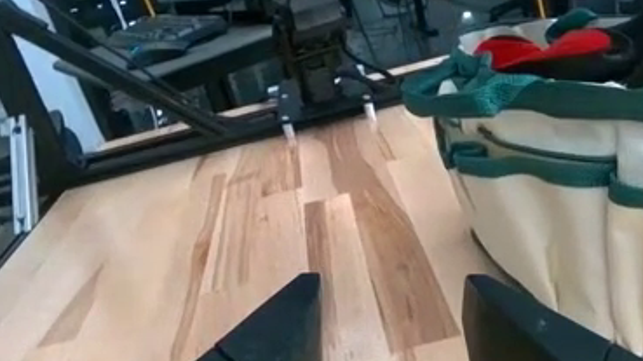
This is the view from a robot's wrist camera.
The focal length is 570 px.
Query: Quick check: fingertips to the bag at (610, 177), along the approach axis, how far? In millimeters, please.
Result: 132 millimeters
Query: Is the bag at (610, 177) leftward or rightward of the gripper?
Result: Right
